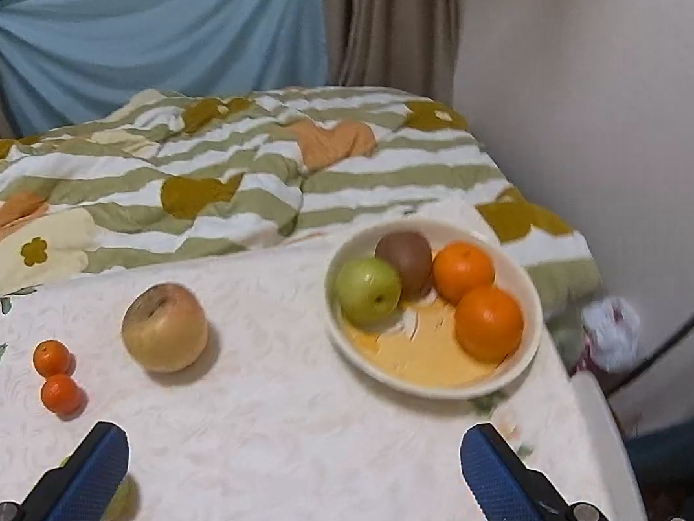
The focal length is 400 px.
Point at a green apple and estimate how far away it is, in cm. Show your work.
Pixel: (368, 286)
Edge pixels: (338, 301), (400, 277)
Size in pixels = sqrt((400 - 338)**2 + (301 - 277)**2) = 66 px
Real size ~ 5.4 cm
Distance from the camera = focal length * real size / size in pixels = 400 * 5.4 / 66 = 32.7 cm
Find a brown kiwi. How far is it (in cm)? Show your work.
Pixel: (407, 251)
Edge pixels: (391, 233), (428, 288)
Size in pixels = sqrt((428 - 391)**2 + (288 - 233)**2) = 66 px
Real size ~ 6.0 cm
Distance from the camera = focal length * real size / size in pixels = 400 * 6.0 / 66 = 36.4 cm
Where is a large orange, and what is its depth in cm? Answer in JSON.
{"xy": [490, 321], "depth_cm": 28.2}
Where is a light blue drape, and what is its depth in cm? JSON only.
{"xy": [227, 14], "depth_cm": 112.6}
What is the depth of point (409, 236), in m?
0.35
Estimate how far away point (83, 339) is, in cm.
35.7
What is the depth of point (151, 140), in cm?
98.4
